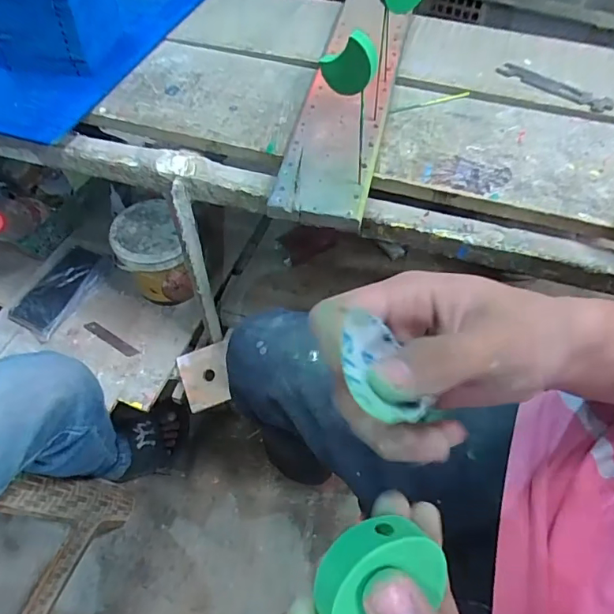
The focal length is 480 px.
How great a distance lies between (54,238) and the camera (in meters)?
0.854

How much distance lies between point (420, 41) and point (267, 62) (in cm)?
20.6

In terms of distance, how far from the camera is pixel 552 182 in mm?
491

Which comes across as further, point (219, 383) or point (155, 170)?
point (219, 383)

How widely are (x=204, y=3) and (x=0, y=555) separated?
0.994 m

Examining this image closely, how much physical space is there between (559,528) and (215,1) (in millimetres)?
746

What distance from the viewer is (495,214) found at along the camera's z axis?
0.483 m

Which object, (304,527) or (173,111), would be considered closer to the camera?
(173,111)

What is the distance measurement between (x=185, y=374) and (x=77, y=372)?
229 millimetres

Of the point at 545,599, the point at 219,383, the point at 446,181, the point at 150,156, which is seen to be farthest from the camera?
the point at 219,383

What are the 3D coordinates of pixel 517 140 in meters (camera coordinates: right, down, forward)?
(0.224, -0.175, 0.533)

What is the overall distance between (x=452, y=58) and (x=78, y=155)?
47.4cm

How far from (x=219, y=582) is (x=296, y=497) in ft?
0.658

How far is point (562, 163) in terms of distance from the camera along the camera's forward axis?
0.510 m

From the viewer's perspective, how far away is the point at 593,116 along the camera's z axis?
1.862 ft

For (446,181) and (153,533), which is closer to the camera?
(446,181)

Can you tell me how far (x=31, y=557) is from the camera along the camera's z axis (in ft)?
2.876

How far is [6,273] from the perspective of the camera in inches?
33.30

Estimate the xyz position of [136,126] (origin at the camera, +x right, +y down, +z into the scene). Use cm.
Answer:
(-19.1, -19.9, 55.2)

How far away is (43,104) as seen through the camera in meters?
0.559

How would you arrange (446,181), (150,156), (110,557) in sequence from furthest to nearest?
1. (110,557)
2. (150,156)
3. (446,181)

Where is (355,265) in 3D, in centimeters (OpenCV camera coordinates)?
(8.0, -6.6, 81.2)

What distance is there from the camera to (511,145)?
528 mm
